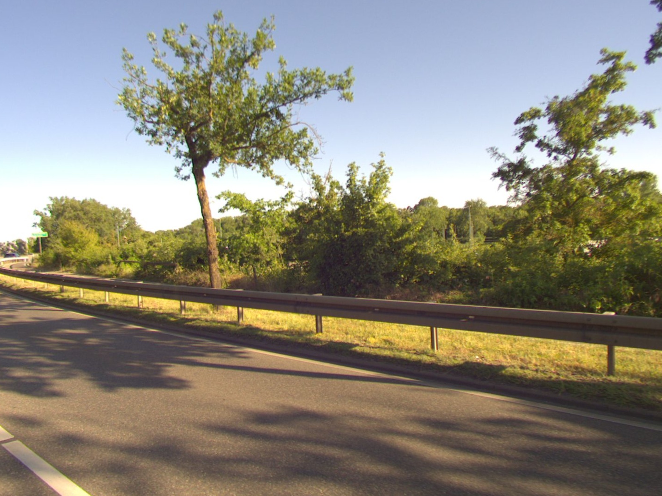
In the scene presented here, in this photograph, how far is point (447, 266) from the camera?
39.9 feet

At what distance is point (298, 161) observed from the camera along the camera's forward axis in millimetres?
10622

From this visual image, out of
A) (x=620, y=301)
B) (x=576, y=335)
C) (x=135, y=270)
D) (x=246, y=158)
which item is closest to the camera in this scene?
(x=576, y=335)

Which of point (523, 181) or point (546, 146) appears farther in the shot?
point (523, 181)

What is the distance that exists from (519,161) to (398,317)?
10.7 metres

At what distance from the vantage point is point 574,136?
13.8m

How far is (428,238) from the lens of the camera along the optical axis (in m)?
11.6

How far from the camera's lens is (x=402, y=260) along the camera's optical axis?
1149 centimetres

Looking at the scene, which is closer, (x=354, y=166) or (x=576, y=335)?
(x=576, y=335)

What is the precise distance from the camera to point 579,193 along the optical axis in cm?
1460

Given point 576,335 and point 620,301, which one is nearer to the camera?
point 576,335

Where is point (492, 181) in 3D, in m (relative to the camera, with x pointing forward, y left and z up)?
(15.48, -5.18, 2.08)

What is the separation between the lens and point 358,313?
6583mm

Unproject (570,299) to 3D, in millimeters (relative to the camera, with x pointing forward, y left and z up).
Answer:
(8412, -4143, -875)

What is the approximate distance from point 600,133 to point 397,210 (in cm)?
752

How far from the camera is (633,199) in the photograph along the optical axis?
45.0ft

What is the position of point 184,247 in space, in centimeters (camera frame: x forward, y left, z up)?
(1936, 626, 4)

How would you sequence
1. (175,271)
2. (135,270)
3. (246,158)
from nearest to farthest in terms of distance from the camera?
(246,158), (175,271), (135,270)

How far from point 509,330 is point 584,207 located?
11200 mm

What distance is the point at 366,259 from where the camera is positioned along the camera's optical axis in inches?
446

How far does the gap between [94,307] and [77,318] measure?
0.55m

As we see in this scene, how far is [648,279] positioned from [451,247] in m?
4.07

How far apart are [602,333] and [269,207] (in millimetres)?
13064
